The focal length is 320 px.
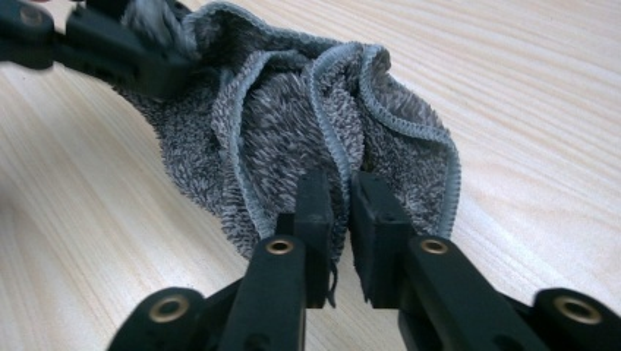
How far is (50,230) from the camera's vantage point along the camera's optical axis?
0.575 feet

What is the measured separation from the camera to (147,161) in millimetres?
192

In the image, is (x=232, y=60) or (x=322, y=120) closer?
(x=322, y=120)

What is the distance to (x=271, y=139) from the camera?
0.335 ft

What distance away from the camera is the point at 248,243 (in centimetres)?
10.1

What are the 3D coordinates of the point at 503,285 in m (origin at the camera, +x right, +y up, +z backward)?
(0.086, -0.048, -0.139)

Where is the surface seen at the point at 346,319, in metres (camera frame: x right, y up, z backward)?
(0.016, -0.063, -0.138)

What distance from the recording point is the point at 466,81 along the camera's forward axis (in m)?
0.198

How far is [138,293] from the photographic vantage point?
0.499 ft

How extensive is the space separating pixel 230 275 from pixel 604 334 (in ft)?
0.441

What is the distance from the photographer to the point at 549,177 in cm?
16.2

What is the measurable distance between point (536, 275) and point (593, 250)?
0.098ft

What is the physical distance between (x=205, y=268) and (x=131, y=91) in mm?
87

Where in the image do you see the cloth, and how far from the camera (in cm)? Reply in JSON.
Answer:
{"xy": [293, 116], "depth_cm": 10.0}

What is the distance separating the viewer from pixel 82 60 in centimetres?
11.6

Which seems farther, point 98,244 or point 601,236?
point 98,244

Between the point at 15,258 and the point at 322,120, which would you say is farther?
the point at 15,258
